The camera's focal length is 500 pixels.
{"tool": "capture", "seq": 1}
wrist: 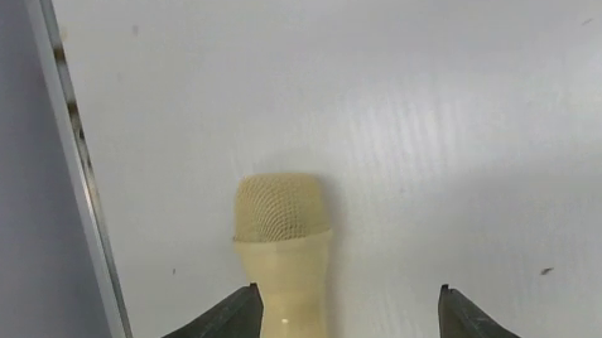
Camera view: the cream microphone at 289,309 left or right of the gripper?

Left.

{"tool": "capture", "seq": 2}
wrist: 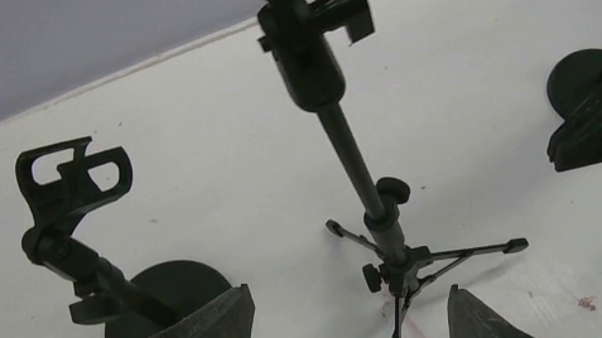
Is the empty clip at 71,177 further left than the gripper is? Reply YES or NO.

YES.

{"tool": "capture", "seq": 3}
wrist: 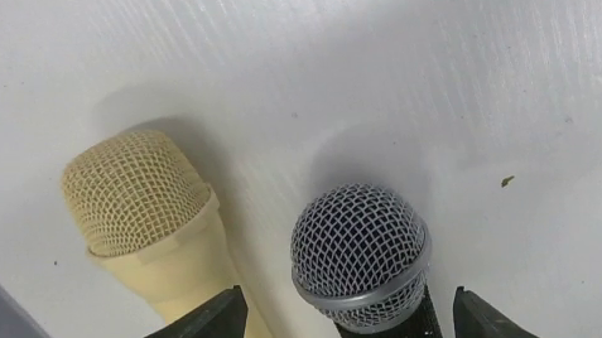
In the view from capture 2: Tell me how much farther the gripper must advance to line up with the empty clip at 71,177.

11.5 centimetres.

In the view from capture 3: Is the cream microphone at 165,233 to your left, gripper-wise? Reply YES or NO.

YES.

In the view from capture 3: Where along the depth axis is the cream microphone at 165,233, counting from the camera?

16.8 centimetres.

